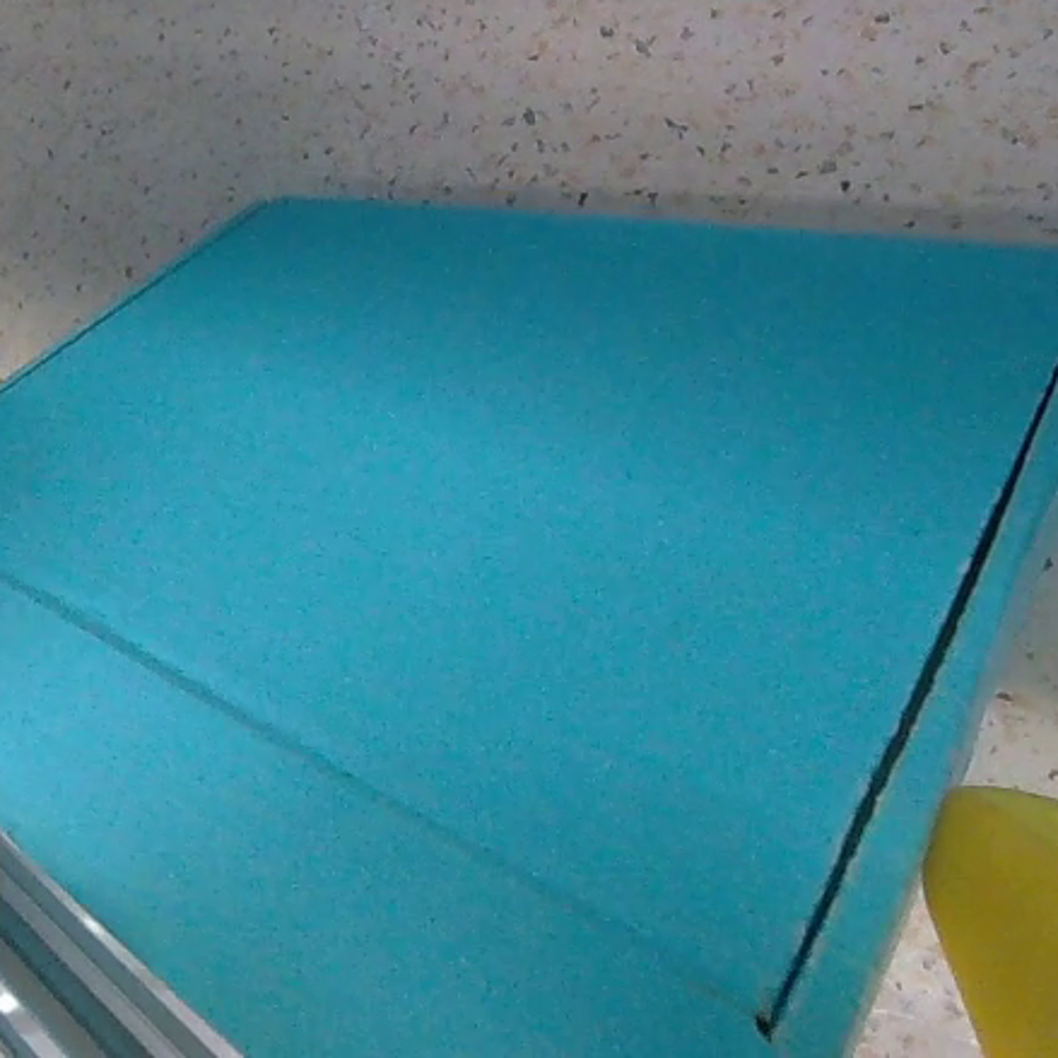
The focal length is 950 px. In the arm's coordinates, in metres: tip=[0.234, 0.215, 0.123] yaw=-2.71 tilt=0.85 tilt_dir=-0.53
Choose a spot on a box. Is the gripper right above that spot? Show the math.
Box: at (466, 618)
Where the gripper would land: (496, 829)
Error right in the picture ≈ -0.013 m
Error up in the picture ≈ 0.024 m
Picture right, in the arm's axes = (cos(yaw), sin(yaw)) = (cos(-2.71), sin(-2.71)) = (-0.908, -0.418)
Picture up, in the arm's axes = (-sin(yaw), cos(yaw)) = (0.418, -0.908)
Move = error right · picture right + error up · picture up = -0.013 · (-0.908, -0.418) + 0.024 · (0.418, -0.908) = (0.022, -0.016) m
New position = tip + move = (0.234, 0.215) + (0.022, -0.016) = (0.256, 0.199) m
Length of the move = √(0.022² + (-0.016)²) = 0.027 m
Lined up (within 0.02 m)? 0.027 ≥ 0.02, so no
